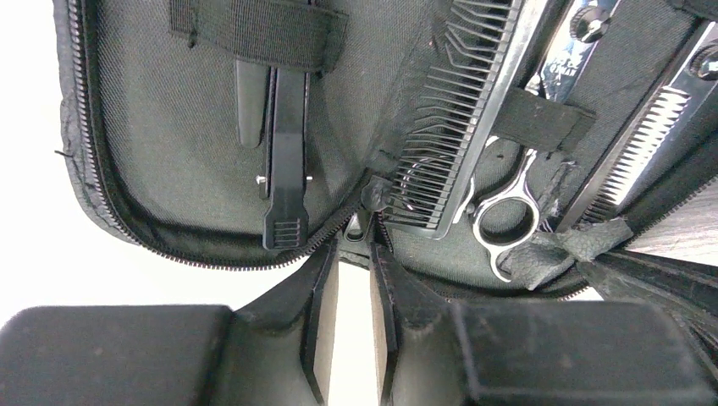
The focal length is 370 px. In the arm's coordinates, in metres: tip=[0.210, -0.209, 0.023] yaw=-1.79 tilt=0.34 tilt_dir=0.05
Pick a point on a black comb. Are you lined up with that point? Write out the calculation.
Black comb: at (461, 111)
Going straight down, the gripper lands at: (352, 239)
Error right in the image ≈ 0.036 m
Error up in the image ≈ 0.058 m
Image right, in the arm's axes = (cos(yaw), sin(yaw)) = (cos(-1.79), sin(-1.79)) = (-0.217, -0.976)
Image up, in the arm's axes = (-sin(yaw), cos(yaw)) = (0.976, -0.217)
Move = error right * image right + error up * image up = 0.036 * (-0.217, -0.976) + 0.058 * (0.976, -0.217) = (0.049, -0.048) m
New position = tip + move = (0.210, -0.209) + (0.049, -0.048) = (0.259, -0.257) m
Length of the move = sqrt(0.049^2 + (-0.048)^2) = 0.069 m
Lined up (within 0.02 m)? 0.069 >= 0.02, so no
